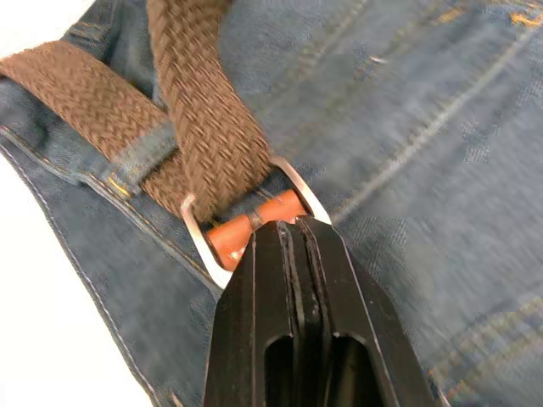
* **point-to-point distance the point at 121,342–the point at 393,146 (millimetres):** 122
* **camera-nearest of the point at 470,373 and the point at 393,146:** point at 470,373
* **camera depth of the point at 409,264 (millimetres):** 109
* **measured depth of the point at 131,120 (millimetres):** 131
* **range to the point at 121,342 (millimetres):** 115
* **camera proximity the point at 366,194 vs the point at 529,339:** point at 529,339
* **est. distance the point at 409,264 to the point at 366,194 (millimetres):** 29
